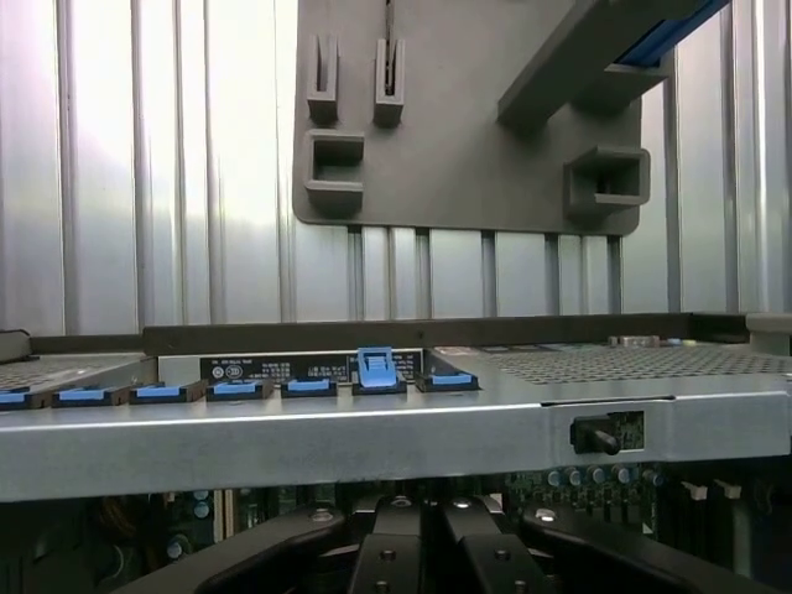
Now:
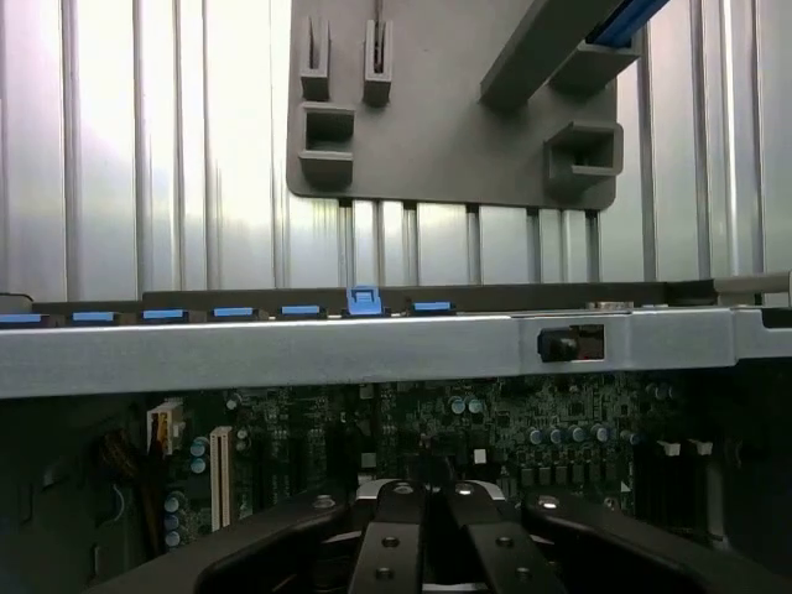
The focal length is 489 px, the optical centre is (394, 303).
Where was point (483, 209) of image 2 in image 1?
[499, 235]
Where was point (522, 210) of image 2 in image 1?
[541, 236]
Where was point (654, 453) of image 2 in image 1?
[679, 497]
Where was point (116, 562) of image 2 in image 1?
out of view
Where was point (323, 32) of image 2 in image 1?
[331, 51]
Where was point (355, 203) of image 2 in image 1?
[365, 229]
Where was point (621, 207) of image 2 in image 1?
[644, 226]
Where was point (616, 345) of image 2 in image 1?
[658, 434]
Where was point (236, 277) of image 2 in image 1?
[241, 309]
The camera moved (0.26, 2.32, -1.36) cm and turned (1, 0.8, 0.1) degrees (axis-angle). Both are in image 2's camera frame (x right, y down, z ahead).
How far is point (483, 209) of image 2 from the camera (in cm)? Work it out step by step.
Same point in image 1: (499, 235)
Lens distortion: small
Without the rotation = (499, 235) rotated by (-1, -0.8, -0.1) degrees = (492, 244)
Shift in y = 244 - 209 = 35 px
Pixels from centre = 244 - 303 = -59 px
Depth = (focal length * move down - pixels from centre * move ahead) / shift = (489 * 2.32 - (-59) * (-1.36)) / 35 = (1134.48 - 80.24) / 35 = 1054.24 / 35 = 30.1 cm
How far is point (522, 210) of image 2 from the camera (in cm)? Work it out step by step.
Same point in image 1: (541, 236)
Lens distortion: small
Without the rotation = (541, 236) rotated by (-1, -0.8, -0.1) degrees = (533, 245)
Shift in y = 245 - 210 = 35 px
Pixels from centre = 245 - 303 = -58 px
Depth = (focal length * move down - pixels from centre * move ahead) / shift = (489 * 2.32 - (-58) * (-1.36)) / 35 = (1134.48 - 78.88) / 35 = 1055.6 / 35 = 30.2 cm
